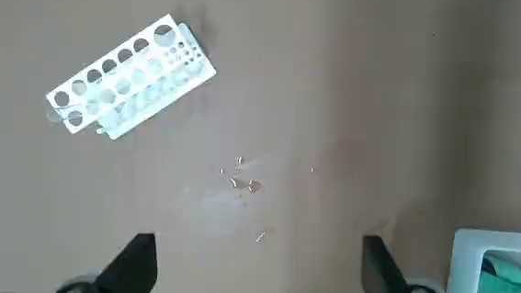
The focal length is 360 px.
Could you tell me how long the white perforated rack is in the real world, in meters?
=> Approximately 0.238 m.
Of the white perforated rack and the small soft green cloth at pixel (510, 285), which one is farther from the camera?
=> The small soft green cloth, it's more distant.
